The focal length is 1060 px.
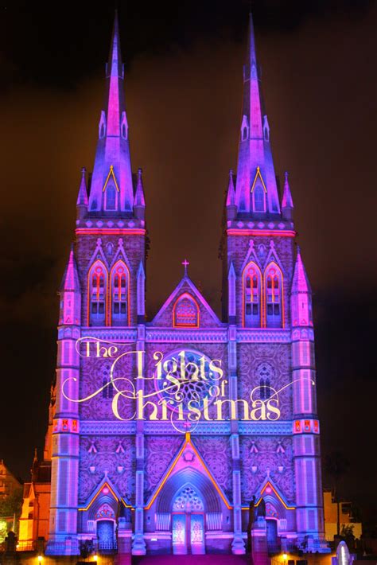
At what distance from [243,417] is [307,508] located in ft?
20.0

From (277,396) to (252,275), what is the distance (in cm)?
725

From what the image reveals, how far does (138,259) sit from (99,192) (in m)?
5.07

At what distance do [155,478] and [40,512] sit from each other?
1519cm

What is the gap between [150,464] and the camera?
58.7 meters

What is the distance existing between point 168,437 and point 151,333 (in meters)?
5.97

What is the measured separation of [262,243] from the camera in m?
62.7

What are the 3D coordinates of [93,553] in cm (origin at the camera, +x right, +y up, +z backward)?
(-492, -1401, -5497)

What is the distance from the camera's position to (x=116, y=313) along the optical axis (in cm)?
6125

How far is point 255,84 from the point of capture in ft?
220

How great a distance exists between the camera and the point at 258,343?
61000 millimetres

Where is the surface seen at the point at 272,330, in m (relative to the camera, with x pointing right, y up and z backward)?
(4.83, -2.77, -61.09)

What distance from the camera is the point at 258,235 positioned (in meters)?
62.7

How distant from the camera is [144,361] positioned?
60.2 meters

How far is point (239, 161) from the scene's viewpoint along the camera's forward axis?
216ft

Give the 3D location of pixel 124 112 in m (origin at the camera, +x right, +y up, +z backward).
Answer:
(-3.97, 10.54, -65.94)

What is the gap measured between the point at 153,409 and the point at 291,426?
778cm

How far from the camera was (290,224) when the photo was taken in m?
63.0
